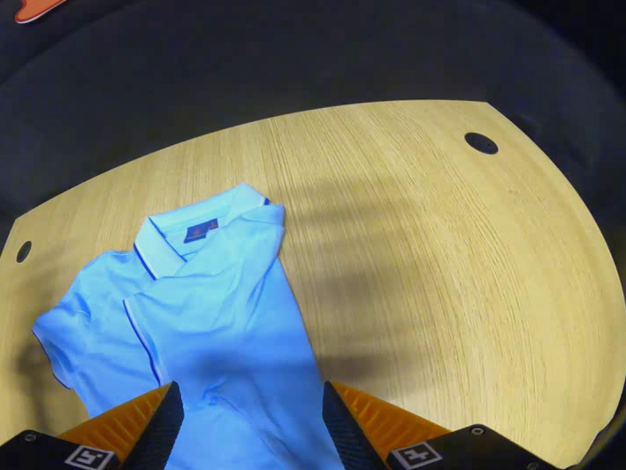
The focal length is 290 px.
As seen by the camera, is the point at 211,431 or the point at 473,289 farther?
the point at 473,289

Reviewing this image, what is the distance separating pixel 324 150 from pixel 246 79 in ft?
0.557

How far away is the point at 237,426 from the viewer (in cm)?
18.2

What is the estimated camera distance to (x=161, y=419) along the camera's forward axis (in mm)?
84

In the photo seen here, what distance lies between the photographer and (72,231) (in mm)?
344

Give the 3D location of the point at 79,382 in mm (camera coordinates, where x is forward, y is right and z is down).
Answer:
(190, -252, 184)

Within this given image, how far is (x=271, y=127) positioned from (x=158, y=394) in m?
0.437

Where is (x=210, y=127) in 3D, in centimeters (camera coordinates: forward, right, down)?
(42.9, -16.1, -21.3)

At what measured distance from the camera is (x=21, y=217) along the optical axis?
1.301 feet

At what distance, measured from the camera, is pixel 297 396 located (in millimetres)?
199

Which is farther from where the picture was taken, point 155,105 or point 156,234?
point 155,105

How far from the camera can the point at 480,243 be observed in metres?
0.277

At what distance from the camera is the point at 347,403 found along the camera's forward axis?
0.366 feet

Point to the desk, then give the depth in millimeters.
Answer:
(458, 279), 256 millimeters

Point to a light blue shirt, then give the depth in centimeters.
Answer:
[219, 358], 21.6 centimeters

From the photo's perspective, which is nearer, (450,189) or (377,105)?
(450,189)

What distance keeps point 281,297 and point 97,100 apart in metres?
0.416

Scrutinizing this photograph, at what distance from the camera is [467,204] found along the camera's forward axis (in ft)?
1.013

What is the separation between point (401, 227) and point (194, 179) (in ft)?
0.929
